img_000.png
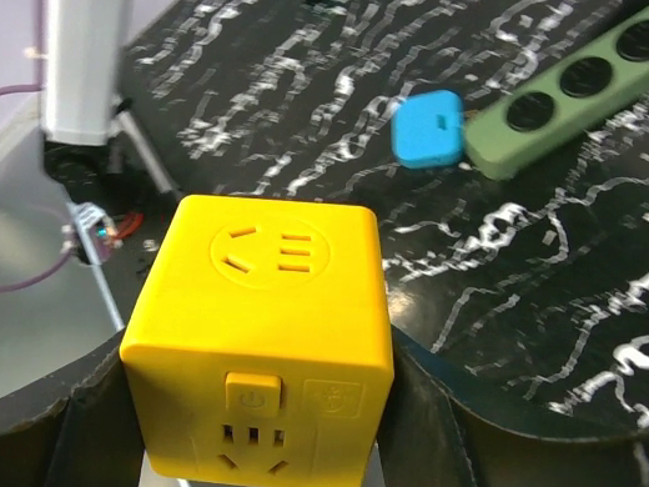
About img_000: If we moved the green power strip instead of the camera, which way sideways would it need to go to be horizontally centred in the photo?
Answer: Left
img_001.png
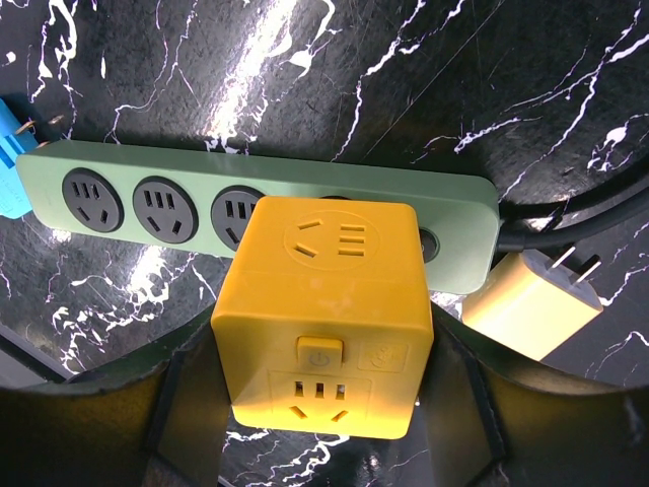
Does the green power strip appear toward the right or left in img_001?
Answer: Right
